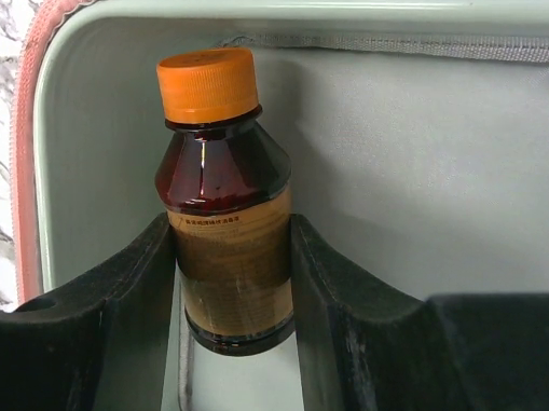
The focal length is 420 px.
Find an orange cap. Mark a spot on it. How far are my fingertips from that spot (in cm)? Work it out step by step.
Where the fingertips would meet: pixel (235, 224), depth ≈ 14.9 cm
Orange cap: pixel (208, 85), depth ≈ 11.2 cm
Forward = object depth − fingertip depth = 11.2 − 14.9 = -3.7 cm
Right of the fingertips ≈ -0.6 cm
Down from the fingertips ≈ -4.2 cm
Total distance = √(forward² + right² + down²) = √((-3.7)² + (-0.6)² + (-4.2)²) = 5.6 cm
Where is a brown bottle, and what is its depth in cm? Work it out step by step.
Location: (224, 172)
Opposite edges: (164, 203), (289, 201)
Apparent span = √((289 − 164)² + (203 − 201)²) = 125 px
True span ≈ 3.8 cm
Depth = focal length × true span ÷ apparent span = 420 × 3.8 ÷ 125 = 12.8 cm
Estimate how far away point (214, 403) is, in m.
0.226
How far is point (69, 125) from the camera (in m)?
0.130
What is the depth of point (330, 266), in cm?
9.3
